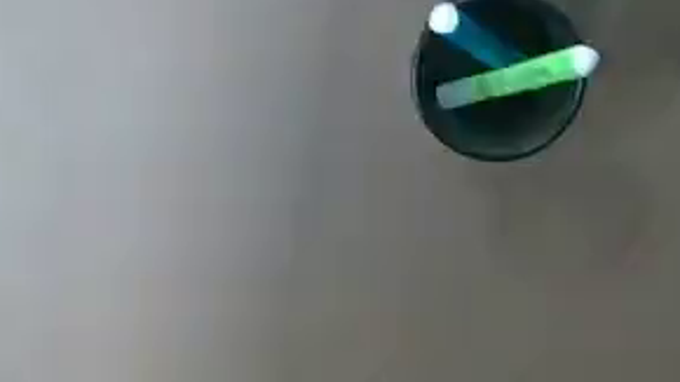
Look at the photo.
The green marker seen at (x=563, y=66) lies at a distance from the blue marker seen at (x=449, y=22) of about 62 millimetres.
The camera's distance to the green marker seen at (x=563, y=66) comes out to 454 millimetres.
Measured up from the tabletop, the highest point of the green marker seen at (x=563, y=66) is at 116 millimetres.
